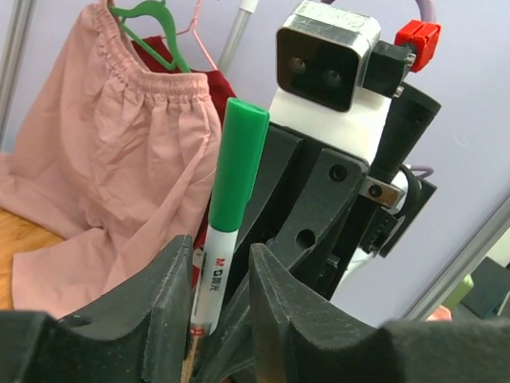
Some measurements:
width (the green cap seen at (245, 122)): 12 millimeters
